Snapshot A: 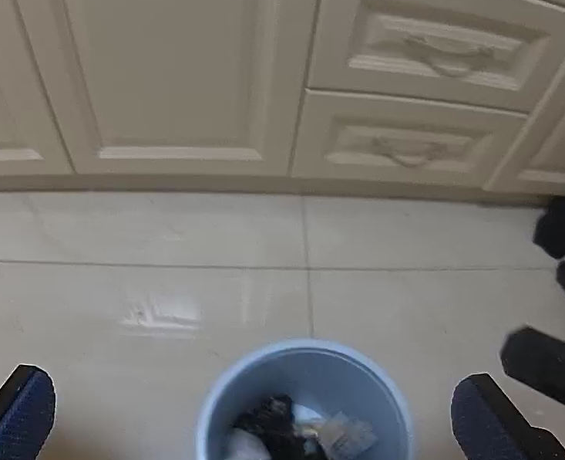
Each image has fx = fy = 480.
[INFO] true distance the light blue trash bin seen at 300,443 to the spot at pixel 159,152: 51.5 centimeters
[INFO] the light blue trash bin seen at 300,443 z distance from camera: 66.9 centimeters
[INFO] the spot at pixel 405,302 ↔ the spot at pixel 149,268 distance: 46.2 centimeters
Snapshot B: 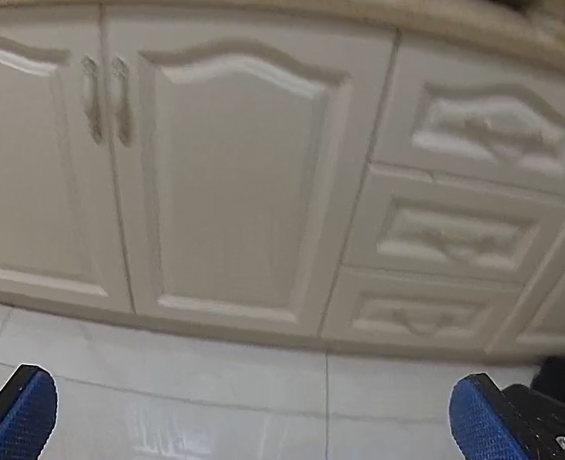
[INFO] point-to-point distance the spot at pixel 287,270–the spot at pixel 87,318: 49.1 centimeters
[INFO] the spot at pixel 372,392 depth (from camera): 102.8 centimeters
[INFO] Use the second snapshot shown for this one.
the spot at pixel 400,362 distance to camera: 110.1 centimeters
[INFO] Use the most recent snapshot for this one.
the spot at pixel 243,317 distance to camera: 101.5 centimeters
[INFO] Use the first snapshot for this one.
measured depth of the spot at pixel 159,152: 80.2 centimeters
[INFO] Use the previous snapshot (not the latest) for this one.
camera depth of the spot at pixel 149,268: 84.8 centimeters
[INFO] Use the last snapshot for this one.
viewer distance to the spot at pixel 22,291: 98.9 centimeters
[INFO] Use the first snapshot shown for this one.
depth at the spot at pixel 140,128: 74.4 centimeters
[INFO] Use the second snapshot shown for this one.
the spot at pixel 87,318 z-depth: 106.2 centimeters
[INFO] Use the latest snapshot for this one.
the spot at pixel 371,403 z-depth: 101.0 centimeters
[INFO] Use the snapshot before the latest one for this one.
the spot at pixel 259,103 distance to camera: 71.8 centimeters
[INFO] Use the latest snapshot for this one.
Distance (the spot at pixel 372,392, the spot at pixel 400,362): 11.6 centimeters
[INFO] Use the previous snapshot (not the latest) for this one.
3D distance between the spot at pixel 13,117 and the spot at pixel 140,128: 21.2 centimeters
